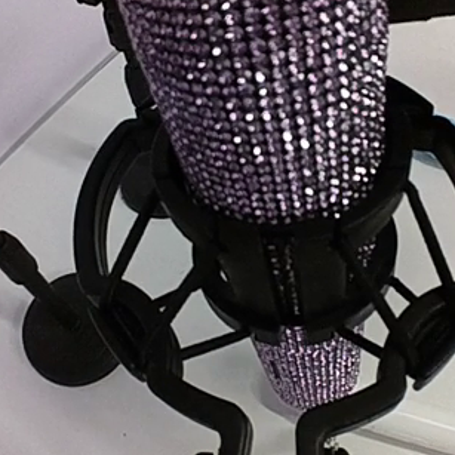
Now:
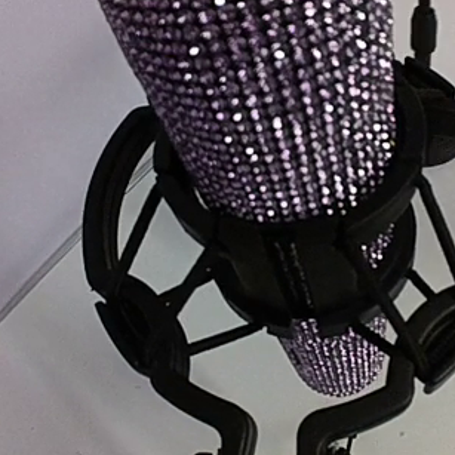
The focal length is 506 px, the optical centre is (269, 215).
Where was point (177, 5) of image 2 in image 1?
on the gripper
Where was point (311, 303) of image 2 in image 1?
on the gripper
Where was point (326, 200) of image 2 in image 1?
moved
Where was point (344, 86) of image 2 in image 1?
on the gripper
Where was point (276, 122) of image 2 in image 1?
moved
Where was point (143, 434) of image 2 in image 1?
out of view
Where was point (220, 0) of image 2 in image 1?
moved
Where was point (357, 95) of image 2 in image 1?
on the gripper
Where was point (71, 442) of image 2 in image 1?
out of view
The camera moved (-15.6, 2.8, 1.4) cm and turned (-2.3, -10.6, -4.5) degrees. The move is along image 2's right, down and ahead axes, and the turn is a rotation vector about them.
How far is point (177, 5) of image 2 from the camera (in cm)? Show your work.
Match in image 1: it moves with the camera, so can't triangulate
Depth ≈ 5.8 cm
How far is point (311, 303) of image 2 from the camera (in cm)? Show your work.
Match in image 1: it moves with the camera, so can't triangulate
Depth ≈ 9.7 cm
